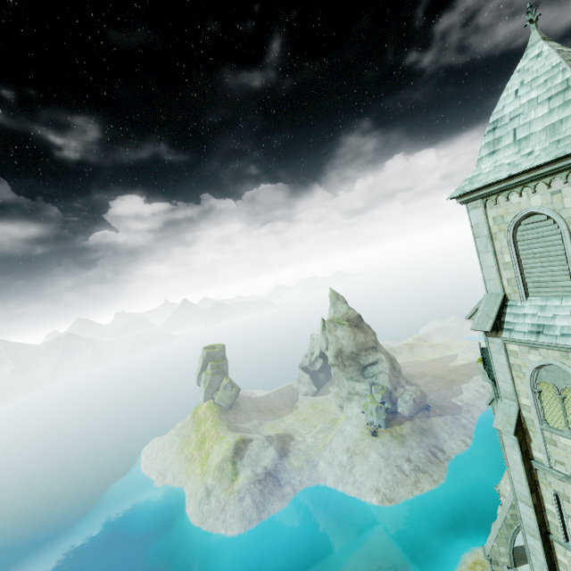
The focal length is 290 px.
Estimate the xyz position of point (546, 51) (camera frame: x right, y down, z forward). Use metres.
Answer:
(10.06, -9.03, 11.01)

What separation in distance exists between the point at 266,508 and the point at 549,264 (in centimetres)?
5943

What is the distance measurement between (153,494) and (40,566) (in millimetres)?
23023

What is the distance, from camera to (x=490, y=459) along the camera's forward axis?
51.3 meters

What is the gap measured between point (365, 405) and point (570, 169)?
5959cm

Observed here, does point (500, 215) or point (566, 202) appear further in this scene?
point (500, 215)

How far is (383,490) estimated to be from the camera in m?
48.5

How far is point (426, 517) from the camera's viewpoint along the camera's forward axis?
45.0 m

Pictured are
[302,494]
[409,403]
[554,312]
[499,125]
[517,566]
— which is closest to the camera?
[554,312]

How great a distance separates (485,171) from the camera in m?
12.4

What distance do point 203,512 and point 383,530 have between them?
3208 centimetres

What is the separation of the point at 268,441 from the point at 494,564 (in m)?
47.8

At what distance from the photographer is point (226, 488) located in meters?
55.3

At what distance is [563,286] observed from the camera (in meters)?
11.0

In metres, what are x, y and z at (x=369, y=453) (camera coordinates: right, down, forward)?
(15.65, 31.22, 53.00)

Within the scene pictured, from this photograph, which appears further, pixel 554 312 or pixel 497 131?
pixel 497 131

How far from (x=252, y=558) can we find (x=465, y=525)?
110 ft

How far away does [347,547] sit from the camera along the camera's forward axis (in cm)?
4428

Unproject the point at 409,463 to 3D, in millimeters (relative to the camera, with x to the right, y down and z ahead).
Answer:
(22165, 31698, 50844)

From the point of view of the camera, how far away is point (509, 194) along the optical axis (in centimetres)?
1173

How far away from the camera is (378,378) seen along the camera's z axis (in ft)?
210

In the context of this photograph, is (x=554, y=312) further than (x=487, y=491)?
No

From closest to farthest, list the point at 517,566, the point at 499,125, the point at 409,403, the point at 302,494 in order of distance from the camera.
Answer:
the point at 499,125
the point at 517,566
the point at 302,494
the point at 409,403
